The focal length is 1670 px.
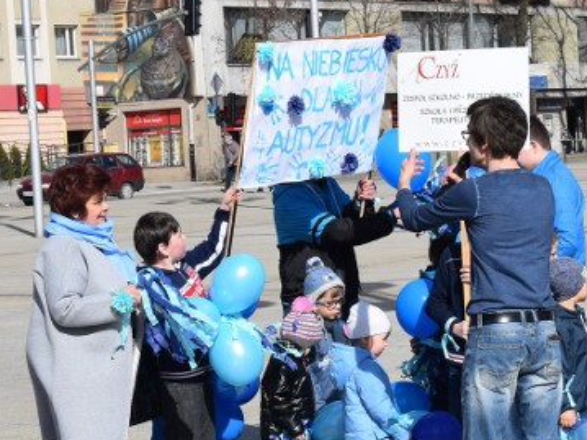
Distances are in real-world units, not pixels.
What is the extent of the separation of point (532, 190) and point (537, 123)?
5.09ft

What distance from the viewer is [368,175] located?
8.40 meters

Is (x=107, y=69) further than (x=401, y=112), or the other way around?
(x=107, y=69)

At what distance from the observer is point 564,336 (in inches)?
287

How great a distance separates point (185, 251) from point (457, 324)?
5.27 feet

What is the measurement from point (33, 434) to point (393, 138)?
3508 mm

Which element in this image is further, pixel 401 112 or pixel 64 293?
pixel 401 112

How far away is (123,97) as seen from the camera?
222 ft

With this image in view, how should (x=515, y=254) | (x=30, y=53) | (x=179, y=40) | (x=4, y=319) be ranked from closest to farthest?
(x=515, y=254) < (x=4, y=319) < (x=30, y=53) < (x=179, y=40)

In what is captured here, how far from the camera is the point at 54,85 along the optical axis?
67122 millimetres

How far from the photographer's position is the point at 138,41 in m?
66.9

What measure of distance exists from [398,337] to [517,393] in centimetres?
764

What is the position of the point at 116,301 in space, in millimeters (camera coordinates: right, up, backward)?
(-726, -336, -6976)

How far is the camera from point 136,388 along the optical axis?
24.8 ft

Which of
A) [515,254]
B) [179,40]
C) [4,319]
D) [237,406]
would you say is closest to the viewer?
[515,254]

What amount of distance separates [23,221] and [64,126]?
27.9 meters

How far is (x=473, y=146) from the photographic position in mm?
6355

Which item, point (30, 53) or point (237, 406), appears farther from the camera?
point (30, 53)

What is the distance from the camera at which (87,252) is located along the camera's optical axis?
7077 millimetres

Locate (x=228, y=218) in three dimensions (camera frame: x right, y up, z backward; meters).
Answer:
(-0.30, 0.01, -7.85)

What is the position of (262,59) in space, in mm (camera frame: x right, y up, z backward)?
(-149, 772, -8080)

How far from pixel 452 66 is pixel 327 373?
7.79 ft

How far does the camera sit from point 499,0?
7888 cm
